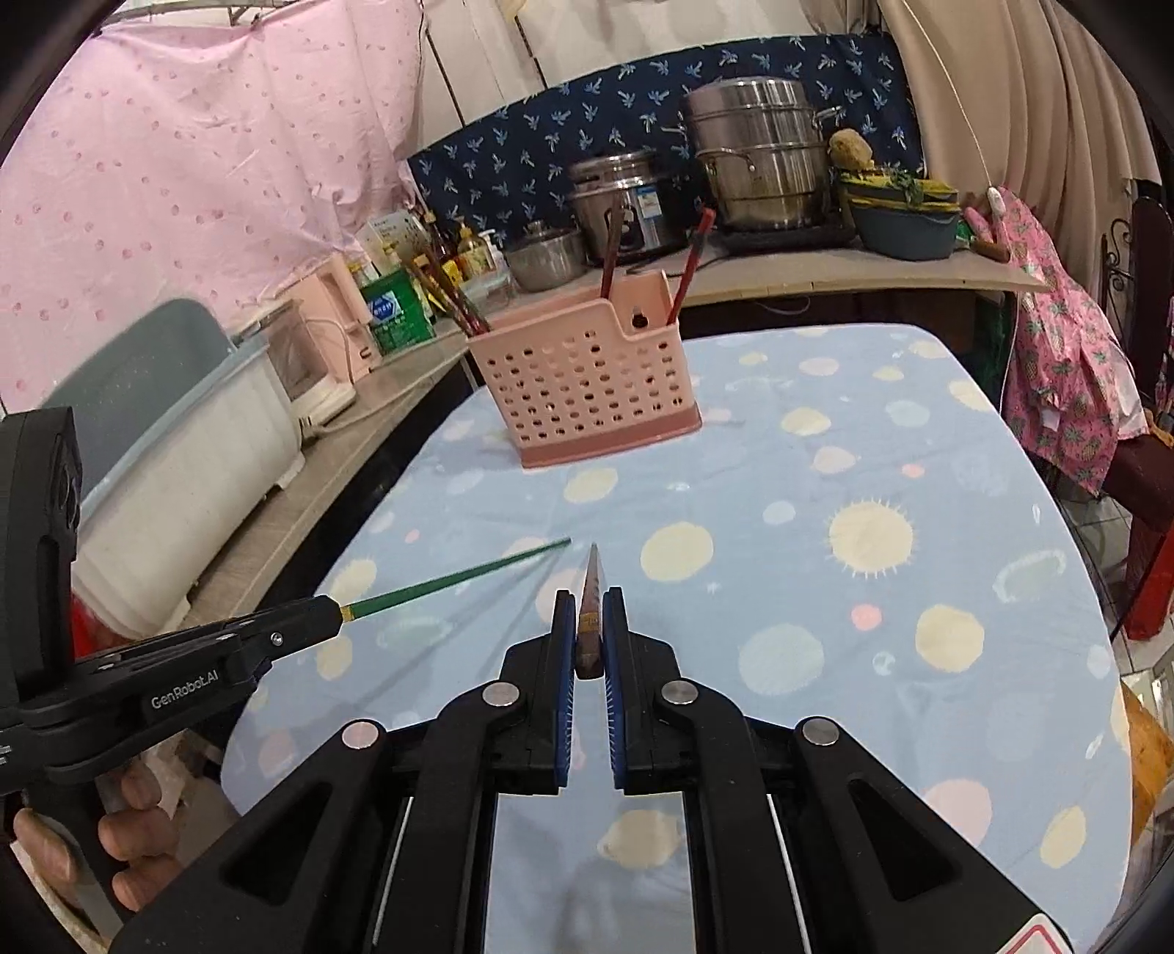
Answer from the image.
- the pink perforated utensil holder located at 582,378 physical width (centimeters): 17.8
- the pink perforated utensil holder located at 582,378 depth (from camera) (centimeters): 39.2
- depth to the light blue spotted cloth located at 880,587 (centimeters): 23.4
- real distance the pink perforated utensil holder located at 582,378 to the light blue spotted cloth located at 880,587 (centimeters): 29.0
